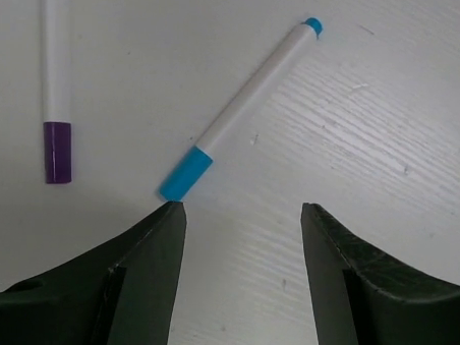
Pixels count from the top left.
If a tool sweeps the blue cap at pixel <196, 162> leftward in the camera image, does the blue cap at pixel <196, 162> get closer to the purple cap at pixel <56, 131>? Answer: yes
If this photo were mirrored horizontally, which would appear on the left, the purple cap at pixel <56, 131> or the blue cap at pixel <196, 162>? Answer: the blue cap
